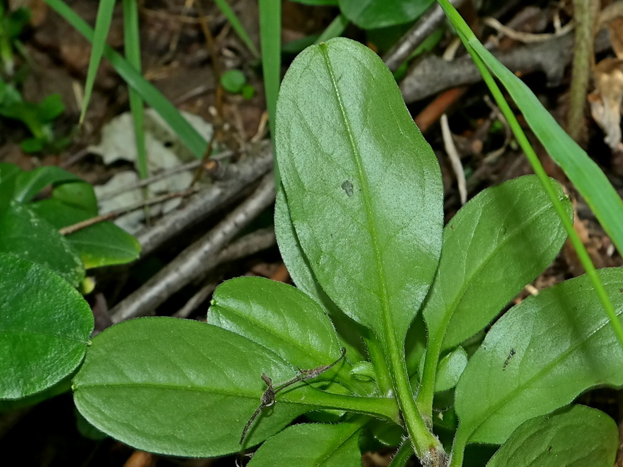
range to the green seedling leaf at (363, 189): 20 centimetres.
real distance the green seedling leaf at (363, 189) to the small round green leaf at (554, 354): 5 centimetres.
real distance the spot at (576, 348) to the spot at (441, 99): 11 centimetres.
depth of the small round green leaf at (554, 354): 20 centimetres.
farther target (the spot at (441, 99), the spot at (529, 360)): The spot at (441, 99).
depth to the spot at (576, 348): 20 centimetres.
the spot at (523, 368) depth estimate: 20 centimetres.
